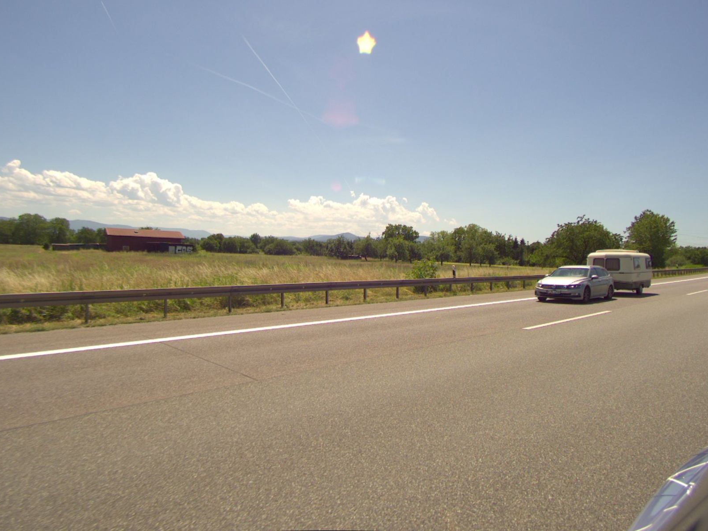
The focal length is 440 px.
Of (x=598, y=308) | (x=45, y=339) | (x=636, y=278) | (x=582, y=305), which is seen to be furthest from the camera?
(x=636, y=278)

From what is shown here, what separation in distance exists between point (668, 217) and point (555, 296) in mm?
60190

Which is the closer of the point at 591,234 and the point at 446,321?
the point at 446,321

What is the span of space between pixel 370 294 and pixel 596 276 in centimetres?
913

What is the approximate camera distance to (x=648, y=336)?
9.00m

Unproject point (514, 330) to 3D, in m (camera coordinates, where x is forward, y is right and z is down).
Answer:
(9.71, 3.45, 1.35)

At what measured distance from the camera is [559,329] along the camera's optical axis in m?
10.00

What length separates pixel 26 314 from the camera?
11.0 meters

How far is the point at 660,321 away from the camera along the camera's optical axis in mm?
11497

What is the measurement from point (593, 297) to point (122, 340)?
17995 mm

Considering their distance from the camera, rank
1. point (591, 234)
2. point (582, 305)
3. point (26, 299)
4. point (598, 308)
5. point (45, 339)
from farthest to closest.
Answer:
1. point (591, 234)
2. point (582, 305)
3. point (598, 308)
4. point (26, 299)
5. point (45, 339)

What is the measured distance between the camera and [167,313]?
12383 millimetres

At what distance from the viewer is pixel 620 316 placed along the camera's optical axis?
40.5 ft

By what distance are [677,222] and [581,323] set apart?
69939 millimetres

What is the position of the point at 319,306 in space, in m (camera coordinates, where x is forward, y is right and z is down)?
(14.43, -1.15, 1.32)

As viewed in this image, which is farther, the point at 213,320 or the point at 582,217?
the point at 582,217

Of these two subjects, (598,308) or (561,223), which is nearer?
(598,308)

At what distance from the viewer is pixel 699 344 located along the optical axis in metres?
8.29

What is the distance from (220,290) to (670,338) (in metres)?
10.9

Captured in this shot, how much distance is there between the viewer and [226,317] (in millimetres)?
11492

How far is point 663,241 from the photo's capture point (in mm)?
64306

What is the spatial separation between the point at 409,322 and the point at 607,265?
12857 millimetres

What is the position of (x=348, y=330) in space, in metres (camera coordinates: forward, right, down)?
(9.52, -0.12, 1.35)
